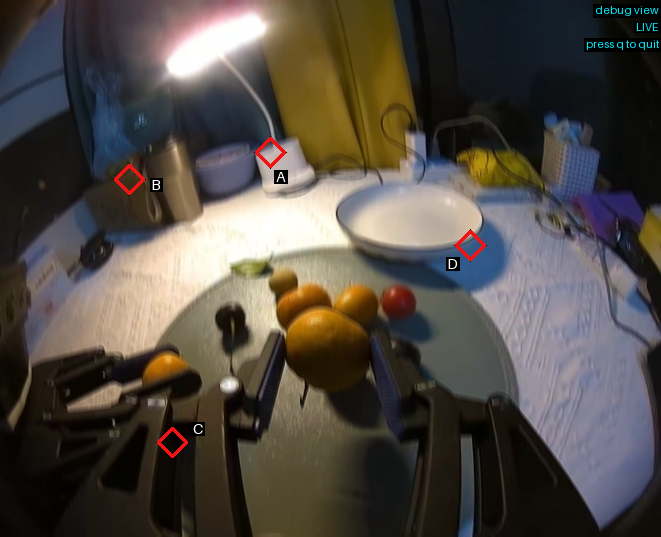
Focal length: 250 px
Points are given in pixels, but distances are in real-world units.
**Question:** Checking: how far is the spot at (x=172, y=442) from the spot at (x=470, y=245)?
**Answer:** 306 millimeters.

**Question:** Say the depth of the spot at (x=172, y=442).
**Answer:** 54 millimeters.

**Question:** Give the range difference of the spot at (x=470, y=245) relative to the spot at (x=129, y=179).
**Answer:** -79 millimeters.

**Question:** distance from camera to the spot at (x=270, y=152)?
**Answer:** 459 millimeters.

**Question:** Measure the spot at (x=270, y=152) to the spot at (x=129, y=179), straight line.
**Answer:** 283 millimeters.

